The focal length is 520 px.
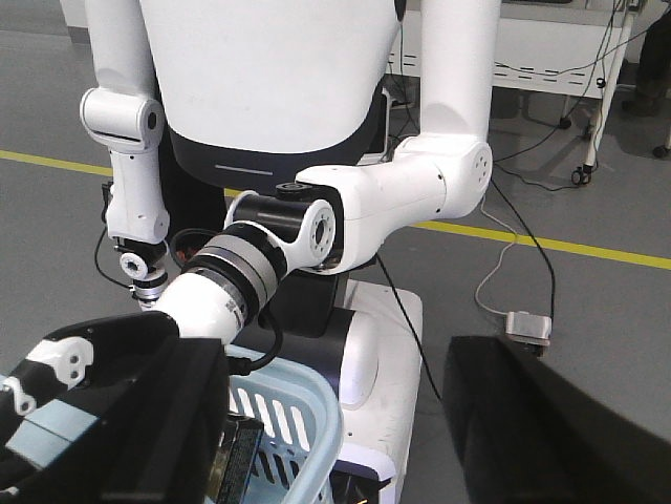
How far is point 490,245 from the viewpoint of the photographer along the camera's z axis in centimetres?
187.8

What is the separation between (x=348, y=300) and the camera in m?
1.157

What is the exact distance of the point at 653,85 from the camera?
8.415 feet

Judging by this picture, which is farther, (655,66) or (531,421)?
(655,66)

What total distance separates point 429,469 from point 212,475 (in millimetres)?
817

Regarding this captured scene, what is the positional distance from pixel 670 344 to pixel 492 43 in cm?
134.3

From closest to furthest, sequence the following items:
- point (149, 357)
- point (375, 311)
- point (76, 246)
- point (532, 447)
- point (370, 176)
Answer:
point (532, 447) < point (149, 357) < point (370, 176) < point (375, 311) < point (76, 246)

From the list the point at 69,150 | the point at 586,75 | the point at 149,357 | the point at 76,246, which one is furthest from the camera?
the point at 69,150

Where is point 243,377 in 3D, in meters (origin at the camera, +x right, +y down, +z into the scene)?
(-0.083, 0.127, 0.465)

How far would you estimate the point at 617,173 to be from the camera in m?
2.279

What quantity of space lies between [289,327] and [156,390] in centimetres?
87.5

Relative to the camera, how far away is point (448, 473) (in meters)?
1.175

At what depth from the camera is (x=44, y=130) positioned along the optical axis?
250.5 cm

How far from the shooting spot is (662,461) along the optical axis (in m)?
0.069

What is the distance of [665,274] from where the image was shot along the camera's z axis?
5.737ft

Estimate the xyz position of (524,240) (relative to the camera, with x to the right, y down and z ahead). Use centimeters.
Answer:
(68.9, 1.8, 189.5)

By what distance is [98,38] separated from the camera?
0.699 meters

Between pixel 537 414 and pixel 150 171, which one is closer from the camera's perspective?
pixel 537 414

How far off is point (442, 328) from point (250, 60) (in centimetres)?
118.0

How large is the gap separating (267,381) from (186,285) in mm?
164

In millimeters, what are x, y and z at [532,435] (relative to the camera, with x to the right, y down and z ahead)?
(32, 33, 86)

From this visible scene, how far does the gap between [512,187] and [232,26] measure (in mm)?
1859

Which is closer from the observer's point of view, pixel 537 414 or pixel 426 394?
pixel 537 414
